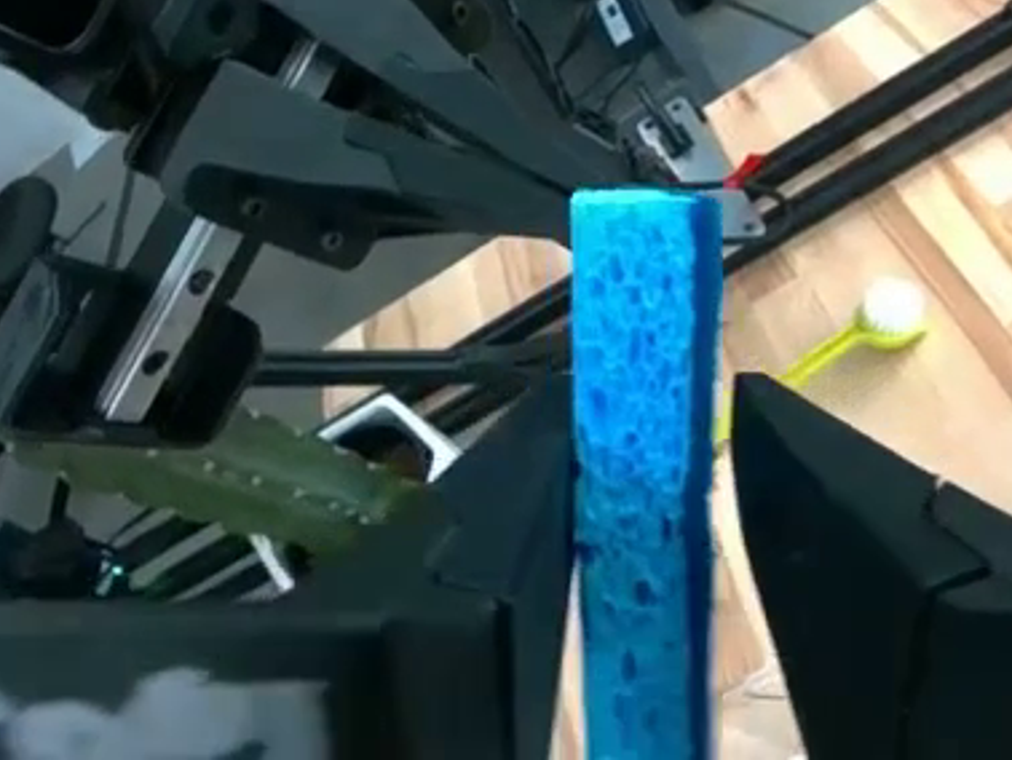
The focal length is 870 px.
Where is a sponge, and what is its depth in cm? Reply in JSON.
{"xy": [643, 306], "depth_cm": 8.6}
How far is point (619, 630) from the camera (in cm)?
8.9
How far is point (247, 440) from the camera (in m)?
0.46
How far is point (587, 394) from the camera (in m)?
0.09
